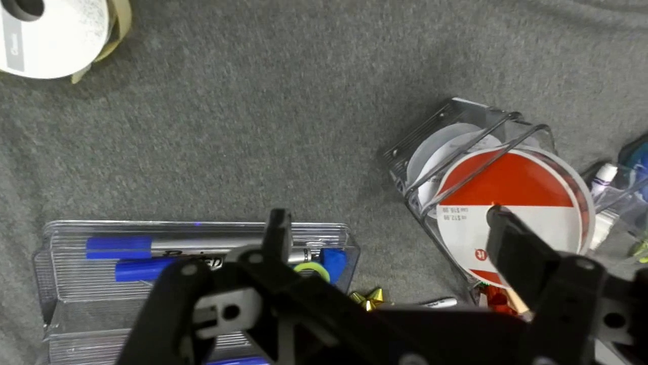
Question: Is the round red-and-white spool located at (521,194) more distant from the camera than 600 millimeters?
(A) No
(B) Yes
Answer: (A) No

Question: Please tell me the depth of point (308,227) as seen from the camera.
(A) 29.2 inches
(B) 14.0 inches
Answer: (B) 14.0 inches

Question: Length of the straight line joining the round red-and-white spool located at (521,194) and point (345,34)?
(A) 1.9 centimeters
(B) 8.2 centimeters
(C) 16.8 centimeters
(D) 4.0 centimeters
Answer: (C) 16.8 centimeters

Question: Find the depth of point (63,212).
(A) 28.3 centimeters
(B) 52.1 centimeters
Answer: (A) 28.3 centimeters

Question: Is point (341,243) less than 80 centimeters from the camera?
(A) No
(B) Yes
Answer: (B) Yes

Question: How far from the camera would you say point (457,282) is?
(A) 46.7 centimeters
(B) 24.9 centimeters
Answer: (A) 46.7 centimeters

